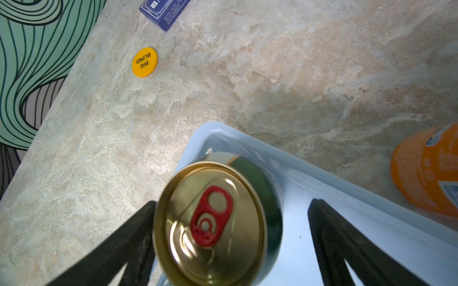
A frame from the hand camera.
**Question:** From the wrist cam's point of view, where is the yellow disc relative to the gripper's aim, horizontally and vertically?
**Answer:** Left by 15.2 cm, then up by 8.1 cm.

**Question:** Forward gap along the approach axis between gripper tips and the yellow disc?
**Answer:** 24.4 cm.

